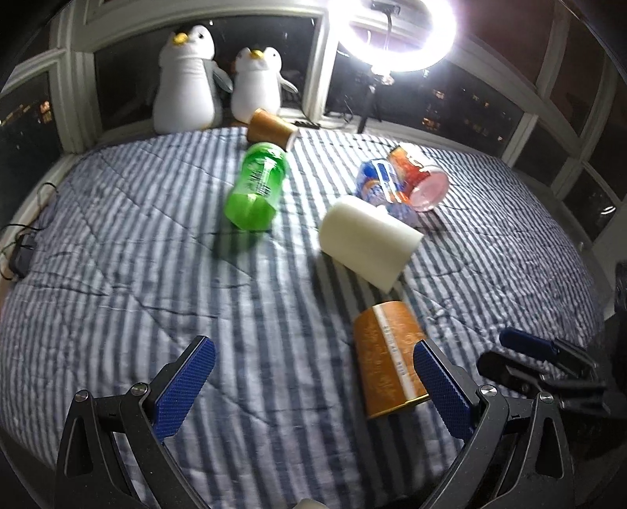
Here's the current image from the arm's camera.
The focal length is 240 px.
Query: Straight-line distance, the spot at pixel (353, 436) to the spot at pixel (283, 330)? Give it in centimetres. A rough figure will do.
Result: 11 cm.
Query: What depth would a depth sensor at the camera report for the green bottle? Give it in centimetres. A rough figure will do.
Result: 25 cm.
Query: What is the distance between the camera and the spot at pixel (314, 251)? Give it in centimetres. A rough figure will do.
Result: 28 cm.
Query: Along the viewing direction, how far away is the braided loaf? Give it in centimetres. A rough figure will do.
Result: This photo doesn't show any braided loaf.
Query: So which is further, the spot at pixel (186, 400) or the white cup?
Result: The white cup.
